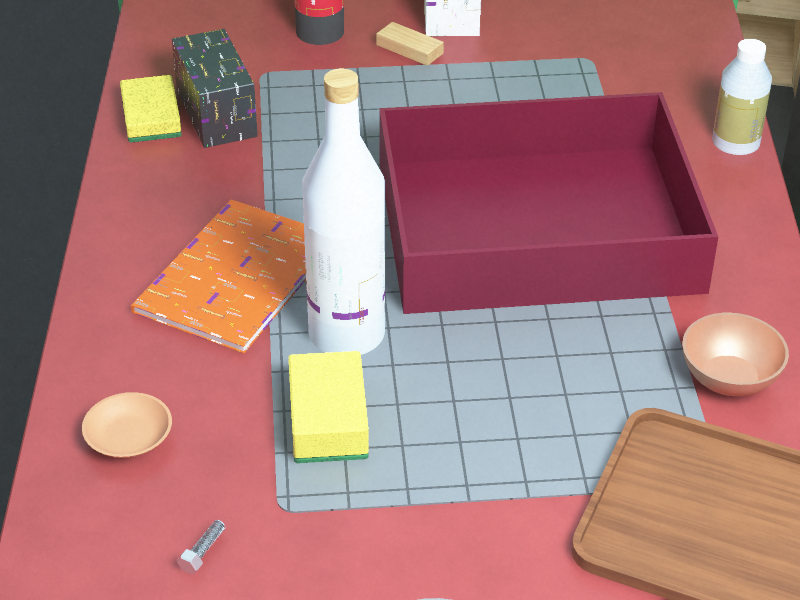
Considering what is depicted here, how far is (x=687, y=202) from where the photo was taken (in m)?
1.747

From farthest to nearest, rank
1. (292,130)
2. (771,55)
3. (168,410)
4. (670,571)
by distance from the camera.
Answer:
1. (771,55)
2. (292,130)
3. (168,410)
4. (670,571)

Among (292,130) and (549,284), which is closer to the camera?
(549,284)

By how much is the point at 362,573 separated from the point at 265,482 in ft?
0.452

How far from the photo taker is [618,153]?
1.880 meters

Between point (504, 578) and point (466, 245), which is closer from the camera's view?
point (504, 578)

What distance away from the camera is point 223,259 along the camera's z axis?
1728 mm

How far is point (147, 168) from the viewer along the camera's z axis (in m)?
1.864

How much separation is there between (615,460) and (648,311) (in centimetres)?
22.4

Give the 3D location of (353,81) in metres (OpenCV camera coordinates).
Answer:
(-0.041, -0.191, 1.459)

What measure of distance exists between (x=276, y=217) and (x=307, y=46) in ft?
1.149

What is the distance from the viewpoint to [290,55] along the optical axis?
6.675ft

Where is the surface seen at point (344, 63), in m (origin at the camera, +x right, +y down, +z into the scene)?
(-0.067, -0.287, 2.022)

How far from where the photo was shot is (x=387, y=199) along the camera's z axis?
1788mm

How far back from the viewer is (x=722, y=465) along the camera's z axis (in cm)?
152.5

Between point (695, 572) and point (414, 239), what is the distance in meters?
0.506

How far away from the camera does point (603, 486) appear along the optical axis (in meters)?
1.491
